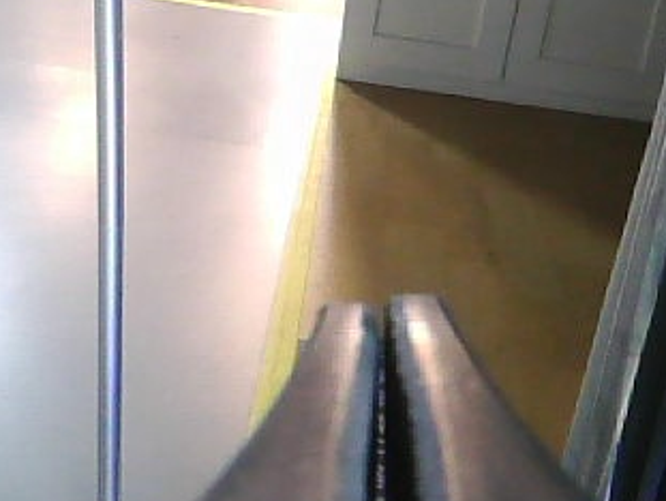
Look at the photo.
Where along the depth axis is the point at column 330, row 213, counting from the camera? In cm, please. 233.6 cm
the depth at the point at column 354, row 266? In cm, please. 215.1 cm
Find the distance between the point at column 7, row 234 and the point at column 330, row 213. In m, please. 0.675 m
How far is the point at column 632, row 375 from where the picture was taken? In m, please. 1.008 m
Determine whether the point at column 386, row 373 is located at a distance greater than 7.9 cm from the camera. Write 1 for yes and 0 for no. 1
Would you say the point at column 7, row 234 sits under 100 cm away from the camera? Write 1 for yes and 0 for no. 0
